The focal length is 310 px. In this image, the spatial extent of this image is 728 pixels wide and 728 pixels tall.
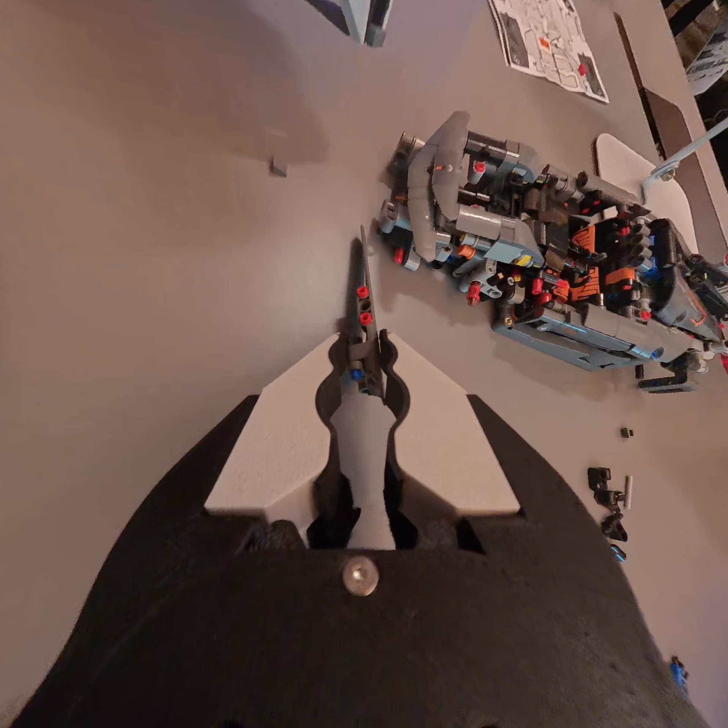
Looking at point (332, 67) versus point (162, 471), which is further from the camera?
point (332, 67)

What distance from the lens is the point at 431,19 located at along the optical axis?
0.252m

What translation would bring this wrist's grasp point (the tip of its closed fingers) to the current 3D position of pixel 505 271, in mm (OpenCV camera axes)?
(87, -43, 37)

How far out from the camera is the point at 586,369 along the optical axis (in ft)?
0.776

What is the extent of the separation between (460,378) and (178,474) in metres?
0.159

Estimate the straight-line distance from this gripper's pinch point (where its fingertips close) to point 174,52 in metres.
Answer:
0.179

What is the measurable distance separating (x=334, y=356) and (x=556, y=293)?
0.174 m

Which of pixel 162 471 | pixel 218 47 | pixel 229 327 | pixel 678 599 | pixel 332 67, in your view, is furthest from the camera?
pixel 678 599

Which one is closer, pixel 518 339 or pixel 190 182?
pixel 190 182

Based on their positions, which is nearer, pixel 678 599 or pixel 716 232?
pixel 678 599

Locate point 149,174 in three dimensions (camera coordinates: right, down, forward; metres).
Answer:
(-0.101, -0.089, 0.143)

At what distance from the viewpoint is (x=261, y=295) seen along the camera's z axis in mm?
152

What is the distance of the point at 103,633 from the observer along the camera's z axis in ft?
0.151

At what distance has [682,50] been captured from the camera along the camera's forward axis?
2.537m

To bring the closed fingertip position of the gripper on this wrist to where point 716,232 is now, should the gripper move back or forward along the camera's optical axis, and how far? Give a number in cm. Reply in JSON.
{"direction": "forward", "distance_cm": 24.4}

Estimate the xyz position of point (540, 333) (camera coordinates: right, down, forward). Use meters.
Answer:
(0.119, -0.020, 0.207)

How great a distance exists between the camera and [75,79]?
139mm

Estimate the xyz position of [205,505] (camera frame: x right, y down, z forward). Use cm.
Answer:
(-3.3, 2.9, 6.3)

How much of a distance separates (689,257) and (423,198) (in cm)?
18.7

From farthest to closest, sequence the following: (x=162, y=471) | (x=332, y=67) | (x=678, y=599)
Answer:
(x=678, y=599)
(x=332, y=67)
(x=162, y=471)

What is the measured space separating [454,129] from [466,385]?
0.150 meters

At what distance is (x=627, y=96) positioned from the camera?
373 mm

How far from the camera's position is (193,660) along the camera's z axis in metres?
0.041

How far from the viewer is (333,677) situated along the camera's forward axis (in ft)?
0.130

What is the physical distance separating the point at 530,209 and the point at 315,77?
158 mm

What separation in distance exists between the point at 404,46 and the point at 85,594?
0.369 metres

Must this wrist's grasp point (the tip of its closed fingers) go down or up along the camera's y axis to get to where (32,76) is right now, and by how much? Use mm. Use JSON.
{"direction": "up", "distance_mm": 110}
